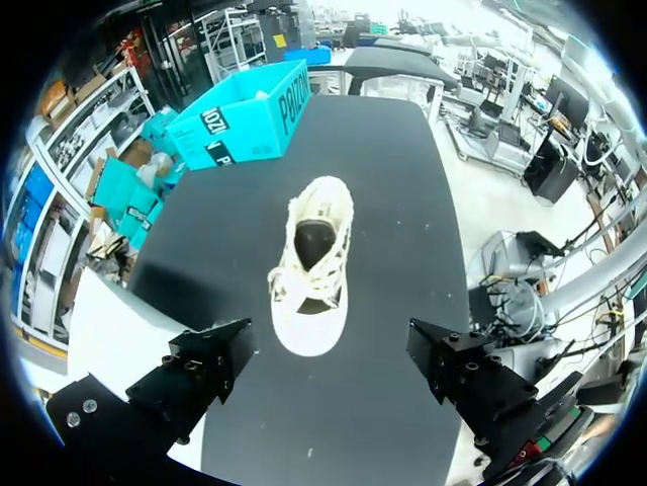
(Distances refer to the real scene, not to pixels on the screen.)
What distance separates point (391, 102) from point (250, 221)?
0.612m

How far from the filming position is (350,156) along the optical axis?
1.435 ft

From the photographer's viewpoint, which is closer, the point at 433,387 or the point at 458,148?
the point at 433,387

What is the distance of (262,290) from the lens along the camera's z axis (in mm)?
307

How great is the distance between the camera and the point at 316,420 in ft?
0.697

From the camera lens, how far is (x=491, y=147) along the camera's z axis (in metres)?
1.338

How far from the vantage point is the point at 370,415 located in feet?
0.693

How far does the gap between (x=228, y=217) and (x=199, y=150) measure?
0.730 ft

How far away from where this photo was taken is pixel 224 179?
17.22 inches

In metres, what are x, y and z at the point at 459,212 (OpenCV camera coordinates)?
(0.872, -0.245, 1.233)

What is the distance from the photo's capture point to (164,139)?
133.2cm

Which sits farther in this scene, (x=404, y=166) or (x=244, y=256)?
(x=404, y=166)

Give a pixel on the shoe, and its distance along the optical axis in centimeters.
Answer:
[314, 264], 24.6 centimeters

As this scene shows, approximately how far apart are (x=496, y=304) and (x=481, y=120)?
1.830 meters

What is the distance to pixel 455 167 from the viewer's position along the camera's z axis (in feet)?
4.722

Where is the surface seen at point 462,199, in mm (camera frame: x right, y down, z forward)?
(945, -345, 1282)

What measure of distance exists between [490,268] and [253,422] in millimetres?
1125

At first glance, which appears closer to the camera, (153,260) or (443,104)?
(153,260)
